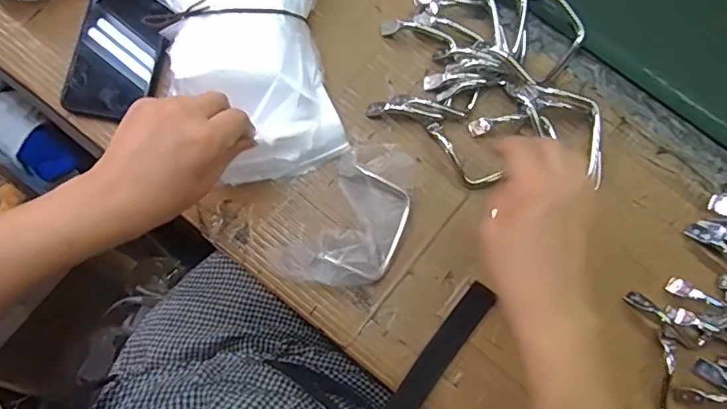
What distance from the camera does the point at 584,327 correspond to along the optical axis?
328 mm

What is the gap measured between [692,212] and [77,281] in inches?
37.06

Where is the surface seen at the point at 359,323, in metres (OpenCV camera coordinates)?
(-0.004, 0.101, 0.450)

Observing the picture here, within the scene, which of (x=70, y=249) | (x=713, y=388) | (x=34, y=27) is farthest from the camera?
(x=34, y=27)

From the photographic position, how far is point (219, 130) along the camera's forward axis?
14.32 inches

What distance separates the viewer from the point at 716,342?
1.466 ft

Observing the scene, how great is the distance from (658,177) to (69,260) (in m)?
0.480

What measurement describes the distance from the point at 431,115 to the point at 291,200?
14.9 cm

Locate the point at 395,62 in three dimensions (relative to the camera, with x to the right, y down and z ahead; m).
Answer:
(0.030, -0.133, 0.495)

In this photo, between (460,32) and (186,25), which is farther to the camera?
(460,32)

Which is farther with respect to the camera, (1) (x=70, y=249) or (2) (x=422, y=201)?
(2) (x=422, y=201)

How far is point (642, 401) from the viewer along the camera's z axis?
43.9 centimetres

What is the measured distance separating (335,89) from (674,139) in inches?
12.38

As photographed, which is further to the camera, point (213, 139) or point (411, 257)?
point (411, 257)

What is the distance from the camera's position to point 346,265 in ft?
1.430

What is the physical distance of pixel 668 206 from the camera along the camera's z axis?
47.2 centimetres

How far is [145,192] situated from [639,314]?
16.06 inches

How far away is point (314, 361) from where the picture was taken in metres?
0.499

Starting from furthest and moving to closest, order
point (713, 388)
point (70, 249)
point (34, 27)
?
point (34, 27) → point (713, 388) → point (70, 249)

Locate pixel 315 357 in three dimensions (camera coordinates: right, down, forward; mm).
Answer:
(-46, 145, 502)

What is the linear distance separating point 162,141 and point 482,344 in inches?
11.67

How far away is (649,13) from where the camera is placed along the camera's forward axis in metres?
0.658

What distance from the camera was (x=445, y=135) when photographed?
1.580ft
